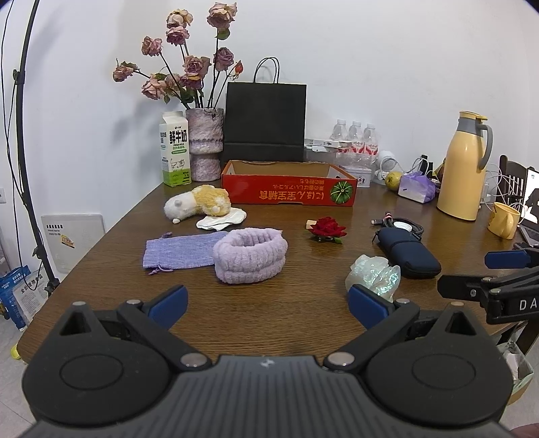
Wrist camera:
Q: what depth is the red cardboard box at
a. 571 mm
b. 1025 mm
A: a
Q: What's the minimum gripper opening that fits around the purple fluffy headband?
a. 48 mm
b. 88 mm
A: b
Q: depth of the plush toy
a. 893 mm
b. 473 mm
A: b
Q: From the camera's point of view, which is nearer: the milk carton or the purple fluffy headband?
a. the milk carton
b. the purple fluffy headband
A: b
